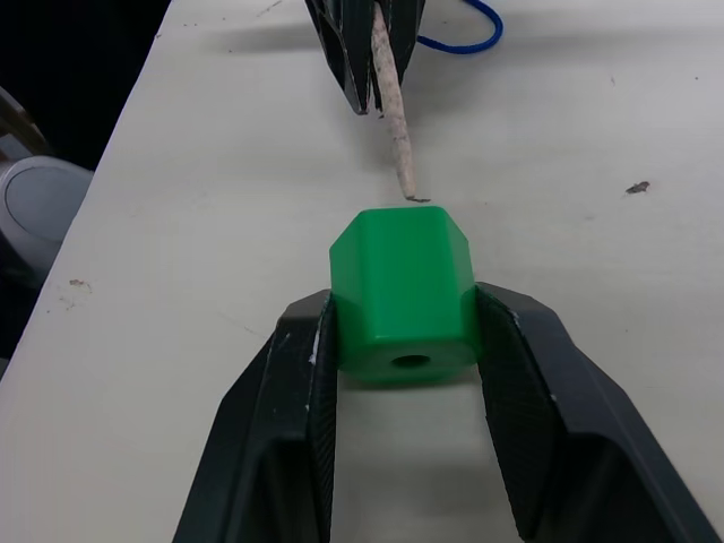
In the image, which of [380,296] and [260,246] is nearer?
[380,296]

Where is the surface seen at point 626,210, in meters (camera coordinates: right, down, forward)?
(0.068, -0.015, 0.113)

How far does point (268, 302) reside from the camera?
106 millimetres

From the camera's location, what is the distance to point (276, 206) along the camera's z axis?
4.76 inches

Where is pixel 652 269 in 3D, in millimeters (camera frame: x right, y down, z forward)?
(69, 0, 103)

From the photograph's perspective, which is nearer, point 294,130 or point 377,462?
point 377,462

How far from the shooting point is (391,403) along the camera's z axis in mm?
92

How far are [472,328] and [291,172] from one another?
0.235ft

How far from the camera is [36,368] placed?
10.2 centimetres

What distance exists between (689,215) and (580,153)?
32 millimetres

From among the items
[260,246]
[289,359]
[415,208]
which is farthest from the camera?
[260,246]

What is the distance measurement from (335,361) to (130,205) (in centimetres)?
8.2

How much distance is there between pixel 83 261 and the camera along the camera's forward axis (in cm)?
11.7

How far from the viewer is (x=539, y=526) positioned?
2.53 inches

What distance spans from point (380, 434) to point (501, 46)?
134mm

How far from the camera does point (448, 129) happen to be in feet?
0.43

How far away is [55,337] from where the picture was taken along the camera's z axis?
106 millimetres

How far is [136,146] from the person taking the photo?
5.45 inches

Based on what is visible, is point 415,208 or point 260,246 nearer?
point 415,208

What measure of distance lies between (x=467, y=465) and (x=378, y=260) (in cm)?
4.3

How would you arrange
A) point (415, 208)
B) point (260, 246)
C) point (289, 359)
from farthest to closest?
point (260, 246) > point (415, 208) > point (289, 359)

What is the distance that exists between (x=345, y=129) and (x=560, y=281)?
0.245 ft

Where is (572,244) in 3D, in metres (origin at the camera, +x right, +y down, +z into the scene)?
(0.052, -0.006, 0.108)
